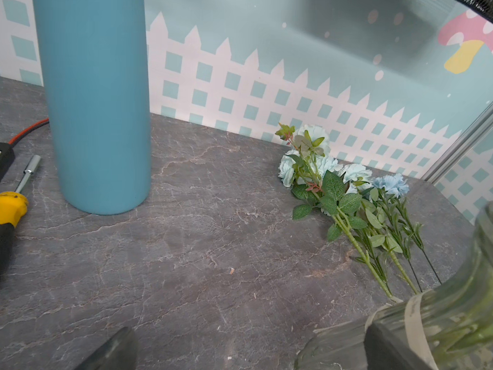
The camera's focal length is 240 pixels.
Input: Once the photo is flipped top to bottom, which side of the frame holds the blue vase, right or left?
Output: left
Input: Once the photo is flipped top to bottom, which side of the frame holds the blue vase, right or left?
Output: left
